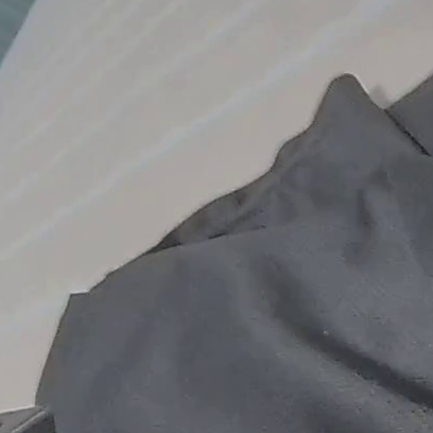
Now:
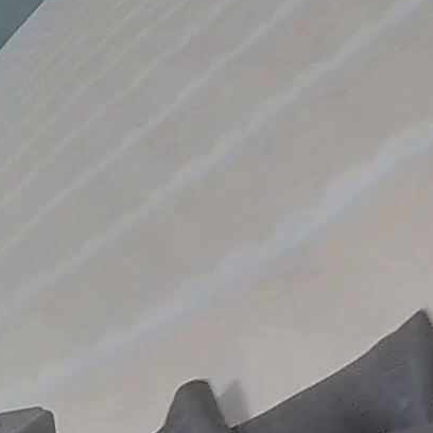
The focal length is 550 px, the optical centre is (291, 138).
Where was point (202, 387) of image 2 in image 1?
[350, 81]
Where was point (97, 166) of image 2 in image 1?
out of view
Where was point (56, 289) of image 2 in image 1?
[179, 72]
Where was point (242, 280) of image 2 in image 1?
[379, 13]
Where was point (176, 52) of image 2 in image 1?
out of view
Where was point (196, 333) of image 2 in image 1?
[335, 60]
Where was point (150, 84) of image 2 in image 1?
out of view
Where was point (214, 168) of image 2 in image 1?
out of view
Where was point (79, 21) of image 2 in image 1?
out of view
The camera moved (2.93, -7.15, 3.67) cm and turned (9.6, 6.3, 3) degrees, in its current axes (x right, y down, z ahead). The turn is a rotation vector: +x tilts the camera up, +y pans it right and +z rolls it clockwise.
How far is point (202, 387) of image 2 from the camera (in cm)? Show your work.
Match in image 1: (350, 81)
Lens distortion: too large to triangulate
Estimated depth ≈ 18.1 cm
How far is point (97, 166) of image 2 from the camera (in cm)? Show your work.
Match in image 1: out of view, so can't triangulate
Estimated depth ≈ 38.2 cm
